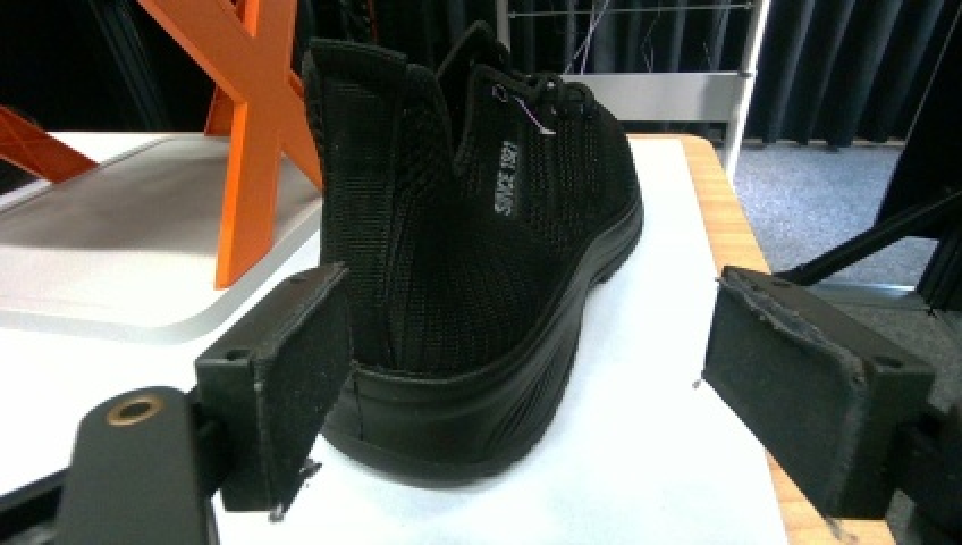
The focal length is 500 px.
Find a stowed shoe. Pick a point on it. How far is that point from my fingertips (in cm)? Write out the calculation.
Where the fingertips would meet: at (519, 300), depth ≈ 11.2 cm
Stowed shoe: at (482, 221), depth ≈ 16.5 cm
Ahead = object depth - fingertip depth = 16.5 - 11.2 = 5.3 cm
Right of the fingertips ≈ -0.8 cm
Down from the fingertips ≈ -2.3 cm
Distance = √(ahead² + right² + down²) = √(5.3² + (-0.8)² + (-2.3)²) = 5.8 cm
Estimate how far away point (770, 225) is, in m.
1.47
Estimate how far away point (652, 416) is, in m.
0.17
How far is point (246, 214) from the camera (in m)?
0.24
